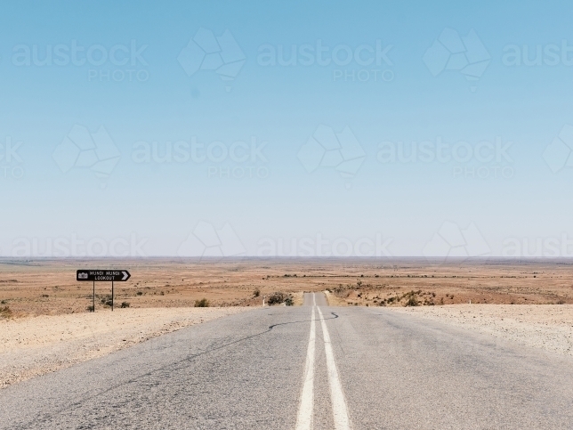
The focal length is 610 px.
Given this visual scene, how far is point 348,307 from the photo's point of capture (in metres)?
43.6

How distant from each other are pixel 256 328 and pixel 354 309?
762 inches

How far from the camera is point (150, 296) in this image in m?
70.3

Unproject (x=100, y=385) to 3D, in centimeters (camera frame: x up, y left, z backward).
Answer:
(-247, 268, -875)

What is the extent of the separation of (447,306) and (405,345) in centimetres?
3064

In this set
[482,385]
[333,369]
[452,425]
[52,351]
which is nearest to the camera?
[452,425]

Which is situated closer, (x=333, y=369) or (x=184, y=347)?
(x=333, y=369)

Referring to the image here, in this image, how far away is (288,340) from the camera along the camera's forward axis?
634 inches

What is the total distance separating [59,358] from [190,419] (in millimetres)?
6787

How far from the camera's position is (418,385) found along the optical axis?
8.98 m

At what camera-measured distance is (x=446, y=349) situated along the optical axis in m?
13.9

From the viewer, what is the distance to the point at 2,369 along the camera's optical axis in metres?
10.8

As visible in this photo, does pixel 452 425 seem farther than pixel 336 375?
No

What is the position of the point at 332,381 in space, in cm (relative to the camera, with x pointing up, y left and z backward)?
(-254, -69, -930)

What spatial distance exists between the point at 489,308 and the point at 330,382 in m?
31.9

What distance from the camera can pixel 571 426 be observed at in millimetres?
6427

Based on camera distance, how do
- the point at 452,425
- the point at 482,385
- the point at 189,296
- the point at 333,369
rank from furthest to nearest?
the point at 189,296 → the point at 333,369 → the point at 482,385 → the point at 452,425

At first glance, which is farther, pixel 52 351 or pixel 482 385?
pixel 52 351

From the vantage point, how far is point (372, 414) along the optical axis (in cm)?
694

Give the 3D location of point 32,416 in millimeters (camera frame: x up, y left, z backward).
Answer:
(-2241, 2830, -6744)

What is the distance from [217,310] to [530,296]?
44.2m

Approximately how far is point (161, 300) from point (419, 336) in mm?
50325

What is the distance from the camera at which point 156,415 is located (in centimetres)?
681
